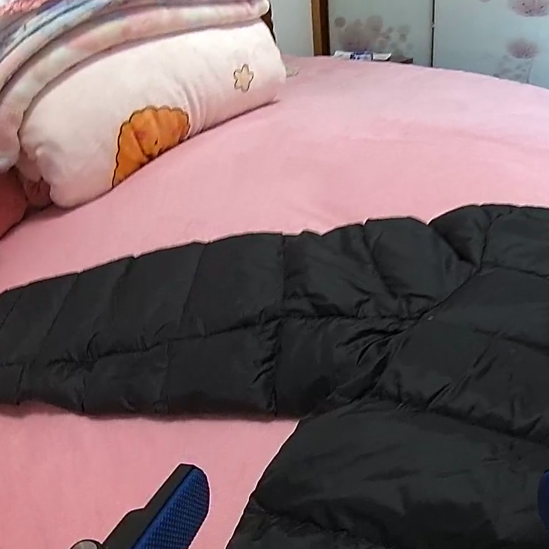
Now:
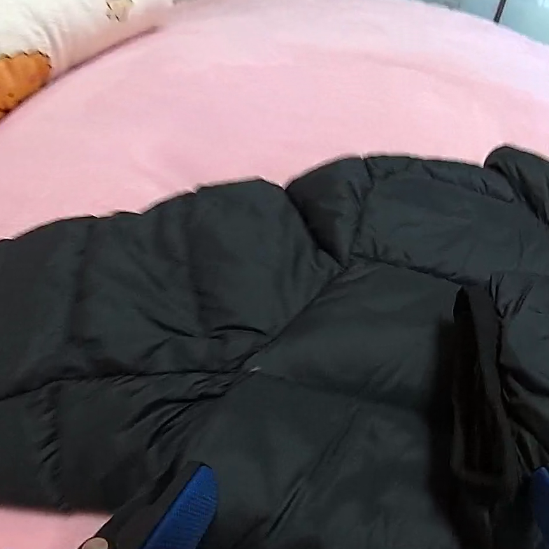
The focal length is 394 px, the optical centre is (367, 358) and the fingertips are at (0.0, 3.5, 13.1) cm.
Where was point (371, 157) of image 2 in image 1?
[485, 205]
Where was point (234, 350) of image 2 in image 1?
[415, 307]
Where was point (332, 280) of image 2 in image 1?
[472, 274]
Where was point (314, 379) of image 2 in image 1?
[469, 325]
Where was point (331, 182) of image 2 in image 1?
[463, 219]
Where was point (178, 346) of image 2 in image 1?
[378, 302]
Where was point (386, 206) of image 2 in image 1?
[500, 235]
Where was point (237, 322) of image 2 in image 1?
[415, 292]
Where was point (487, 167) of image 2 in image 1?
out of view
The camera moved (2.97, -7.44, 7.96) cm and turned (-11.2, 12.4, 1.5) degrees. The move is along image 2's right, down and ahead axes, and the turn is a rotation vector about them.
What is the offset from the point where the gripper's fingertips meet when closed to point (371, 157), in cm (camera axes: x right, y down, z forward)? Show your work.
Match in image 1: (485, 205)
Lens distortion: large, but it mostly cancels out here
Without the rotation = (485, 205) rotated by (11.2, -12.4, -1.5) degrees = (398, 114)
Shift in y = 114 − 157 = -43 px
Pixels from centre = 114 − 358 = -244 px
Depth = (focal length × move down − pixels from centre × move ahead) / shift = (394 × (-7.44) − (-244) × 7.96) / (-43) = (-2931.36 − (-1942.24)) / (-43) = -989.12 / (-43) = 23.0 cm
Right of the camera ≈ 0.2 cm
Down from the camera ≈ -12.9 cm
Offset = (right, down, depth) − fingertips = (0.2, -12.9, 23.0) − (0.0, 3.5, 13.1) = (0.2, -16.4, 9.9) cm
If I closed now, would that point be between the fingertips? no
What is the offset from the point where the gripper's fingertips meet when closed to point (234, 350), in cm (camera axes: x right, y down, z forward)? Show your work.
Match in image 1: (415, 307)
Lens distortion: small
Without the rotation = (415, 307) rotated by (11.2, -12.4, -1.5) degrees = (327, 225)
Shift in y = 225 − 350 = -125 px
Pixels from centre = 225 − 358 = -133 px
Depth = (focal length × move down − pixels from centre × move ahead) / shift = (394 × (-7.44) − (-133) × 7.96) / (-125) = (-2931.36 − (-1058.68)) / (-125) = -1872.68 / (-125) = 15.0 cm
Right of the camera ≈ -5.3 cm
Down from the camera ≈ -0.3 cm
Offset = (right, down, depth) − fingertips = (-5.3, -0.3, 15.0) − (0.0, 3.5, 13.1) = (-5.3, -3.8, 1.9) cm
If I closed now, would that point be between the fingertips? no
